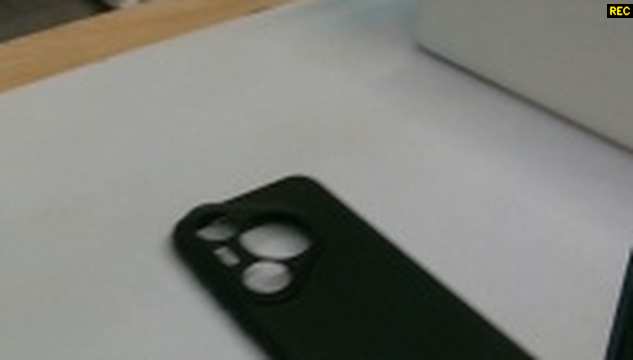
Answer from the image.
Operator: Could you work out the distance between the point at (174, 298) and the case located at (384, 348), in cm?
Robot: 8.2 cm.
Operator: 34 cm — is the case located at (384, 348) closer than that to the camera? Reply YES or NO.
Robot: YES.
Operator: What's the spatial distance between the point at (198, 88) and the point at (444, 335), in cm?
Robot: 20.8 cm.
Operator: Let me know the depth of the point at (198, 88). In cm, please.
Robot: 40.8 cm.
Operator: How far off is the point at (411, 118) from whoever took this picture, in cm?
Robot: 40.3 cm.
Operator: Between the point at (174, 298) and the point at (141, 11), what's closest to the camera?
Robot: The point at (174, 298).
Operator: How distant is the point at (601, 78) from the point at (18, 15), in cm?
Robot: 175.4 cm.
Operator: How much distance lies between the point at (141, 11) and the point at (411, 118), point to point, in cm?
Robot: 23.4 cm.
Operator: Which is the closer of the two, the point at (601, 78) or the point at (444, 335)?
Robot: The point at (444, 335).
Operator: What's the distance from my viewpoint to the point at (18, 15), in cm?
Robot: 183.0 cm.
